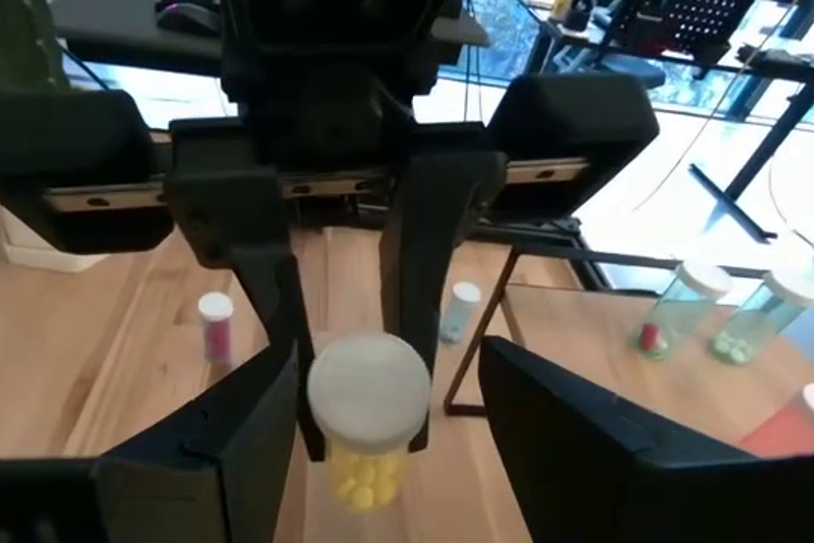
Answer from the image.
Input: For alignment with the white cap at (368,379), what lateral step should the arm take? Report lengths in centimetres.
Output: left: 0.7 centimetres
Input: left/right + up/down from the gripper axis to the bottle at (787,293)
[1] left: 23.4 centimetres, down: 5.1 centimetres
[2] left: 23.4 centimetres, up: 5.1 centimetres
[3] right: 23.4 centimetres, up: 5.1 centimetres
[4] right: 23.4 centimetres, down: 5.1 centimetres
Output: [4]
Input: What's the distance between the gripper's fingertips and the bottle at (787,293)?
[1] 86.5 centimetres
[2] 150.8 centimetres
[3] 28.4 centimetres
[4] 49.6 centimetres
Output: [3]
